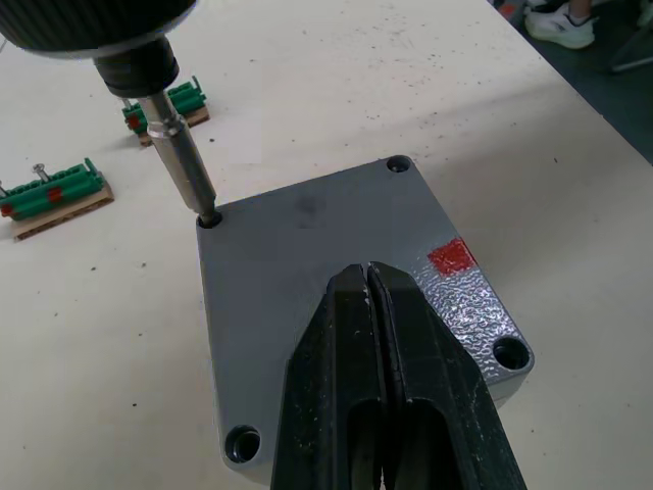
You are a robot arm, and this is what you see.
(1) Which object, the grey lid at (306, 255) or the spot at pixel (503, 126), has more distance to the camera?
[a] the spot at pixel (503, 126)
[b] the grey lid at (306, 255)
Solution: a
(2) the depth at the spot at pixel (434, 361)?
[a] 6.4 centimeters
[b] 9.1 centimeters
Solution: a
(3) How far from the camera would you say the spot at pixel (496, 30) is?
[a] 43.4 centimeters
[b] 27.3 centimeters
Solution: b
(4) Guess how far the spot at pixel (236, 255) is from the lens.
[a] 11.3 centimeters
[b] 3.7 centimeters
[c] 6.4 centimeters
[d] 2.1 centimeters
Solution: a
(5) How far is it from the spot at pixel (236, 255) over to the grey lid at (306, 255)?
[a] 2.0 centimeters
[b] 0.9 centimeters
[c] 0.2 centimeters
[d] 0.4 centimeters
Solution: a
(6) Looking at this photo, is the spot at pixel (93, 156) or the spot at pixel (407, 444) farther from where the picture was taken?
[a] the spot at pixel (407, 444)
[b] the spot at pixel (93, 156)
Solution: b
